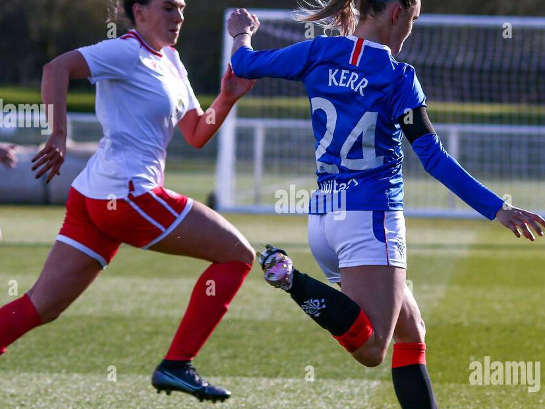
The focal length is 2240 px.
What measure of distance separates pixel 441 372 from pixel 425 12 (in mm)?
58664

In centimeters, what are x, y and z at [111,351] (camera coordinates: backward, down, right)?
(-1491, 98, -107)

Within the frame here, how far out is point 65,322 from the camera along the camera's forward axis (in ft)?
56.7

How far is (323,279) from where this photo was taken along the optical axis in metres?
22.8

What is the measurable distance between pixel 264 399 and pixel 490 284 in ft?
34.1

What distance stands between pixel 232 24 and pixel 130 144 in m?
0.92

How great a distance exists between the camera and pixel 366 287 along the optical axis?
852 centimetres

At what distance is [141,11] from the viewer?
10.4 metres

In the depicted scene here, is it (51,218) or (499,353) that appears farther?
(51,218)

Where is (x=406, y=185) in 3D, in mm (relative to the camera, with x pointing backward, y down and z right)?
(-45938, -400, 2761)

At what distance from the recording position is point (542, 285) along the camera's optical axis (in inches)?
878

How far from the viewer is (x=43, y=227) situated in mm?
32653

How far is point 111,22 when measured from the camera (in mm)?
11960

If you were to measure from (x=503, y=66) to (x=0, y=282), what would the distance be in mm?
26225

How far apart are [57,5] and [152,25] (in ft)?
217

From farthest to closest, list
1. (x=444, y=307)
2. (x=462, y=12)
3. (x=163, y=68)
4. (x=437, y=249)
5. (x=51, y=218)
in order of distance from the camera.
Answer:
1. (x=462, y=12)
2. (x=51, y=218)
3. (x=437, y=249)
4. (x=444, y=307)
5. (x=163, y=68)

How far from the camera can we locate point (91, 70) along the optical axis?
9.84 metres

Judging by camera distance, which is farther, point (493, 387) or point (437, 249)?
point (437, 249)

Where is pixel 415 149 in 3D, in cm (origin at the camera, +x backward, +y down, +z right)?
(-828, -20, 53)

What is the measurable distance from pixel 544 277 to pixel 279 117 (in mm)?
22010

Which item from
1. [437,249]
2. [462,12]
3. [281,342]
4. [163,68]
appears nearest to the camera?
[163,68]

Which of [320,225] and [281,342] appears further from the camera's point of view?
[281,342]

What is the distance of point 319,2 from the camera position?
9314 millimetres
